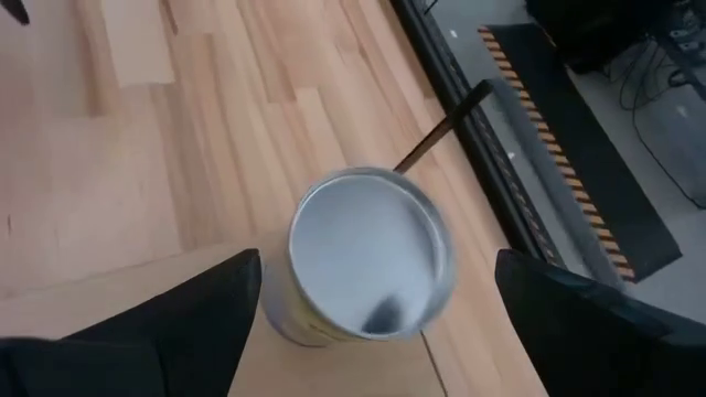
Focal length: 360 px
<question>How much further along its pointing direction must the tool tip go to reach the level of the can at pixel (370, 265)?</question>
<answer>Around 0.021 m</answer>
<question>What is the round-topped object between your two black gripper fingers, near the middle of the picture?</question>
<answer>It is a can with a grey top, standing upright.</answer>
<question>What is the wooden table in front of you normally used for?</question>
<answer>Working at or putting things on</answer>
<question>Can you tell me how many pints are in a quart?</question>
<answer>Two pints</answer>
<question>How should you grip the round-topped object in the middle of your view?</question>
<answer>Gently by its sides, without squeezing hard</answer>
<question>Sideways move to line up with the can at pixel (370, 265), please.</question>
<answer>Left: 0.003 m</answer>
